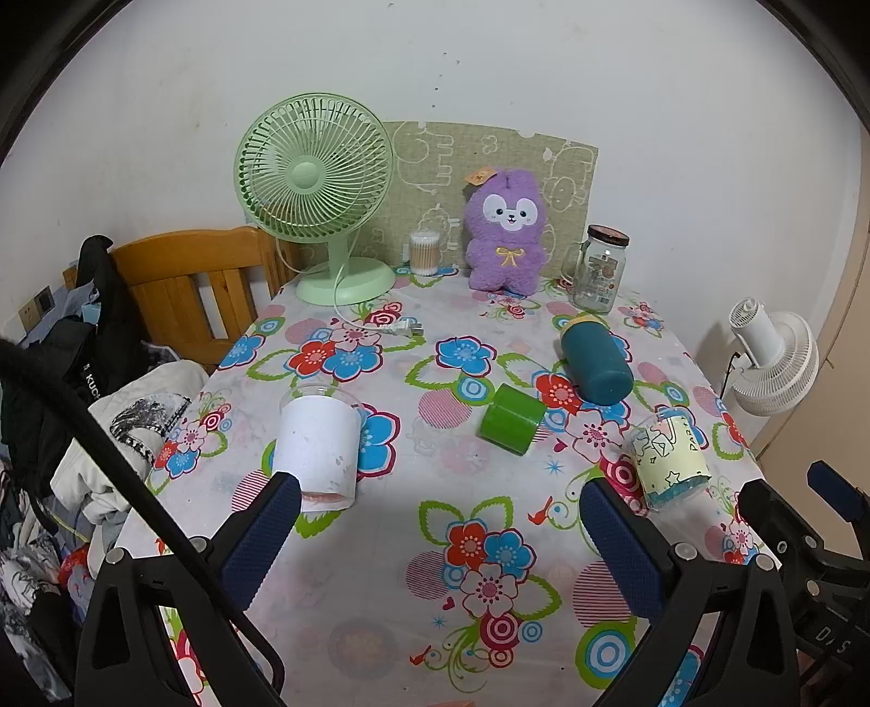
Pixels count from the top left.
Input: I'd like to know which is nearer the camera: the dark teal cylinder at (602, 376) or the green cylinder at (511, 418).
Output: The green cylinder.
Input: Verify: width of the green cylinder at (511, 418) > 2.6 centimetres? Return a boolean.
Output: True
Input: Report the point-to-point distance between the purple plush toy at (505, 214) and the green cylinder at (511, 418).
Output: 37.2 centimetres.
